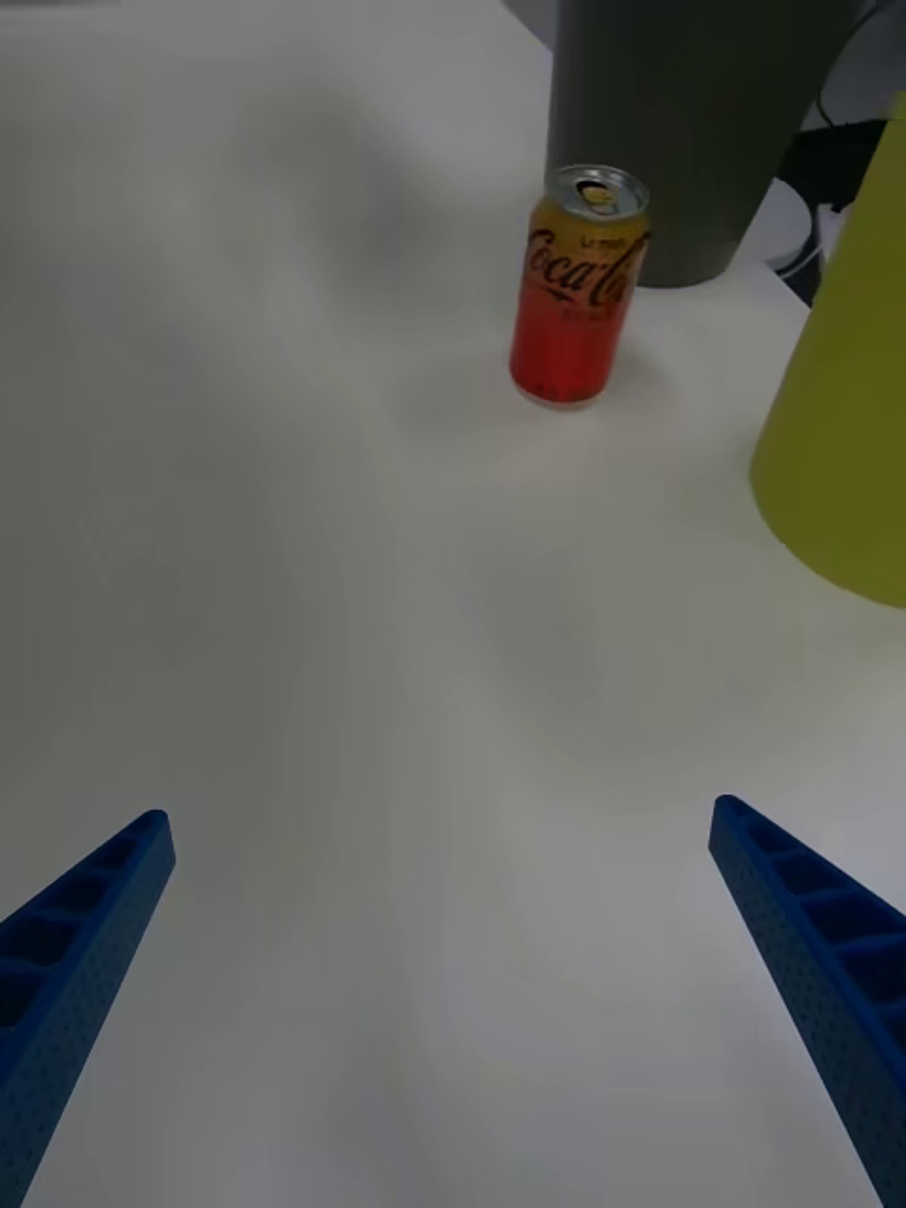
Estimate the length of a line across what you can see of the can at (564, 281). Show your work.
Physical size ≈ 6.1 cm
Opposite edges: (523, 269), (628, 301)
Size in the image = √((628 − 523)² + (301 − 269)²) = 110 px
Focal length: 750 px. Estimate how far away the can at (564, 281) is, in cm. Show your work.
Depth = focal length × physical size ÷ size in the image = 750 × 6.1 ÷ 110 = 41.6 cm
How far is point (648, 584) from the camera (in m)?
0.405
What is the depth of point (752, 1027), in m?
0.283
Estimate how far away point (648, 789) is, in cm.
33.7
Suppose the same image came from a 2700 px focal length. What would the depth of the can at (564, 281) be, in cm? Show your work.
Depth = focal length × physical size ÷ size in the image = 2700 × 6.1 ÷ 110 = 149.7 cm
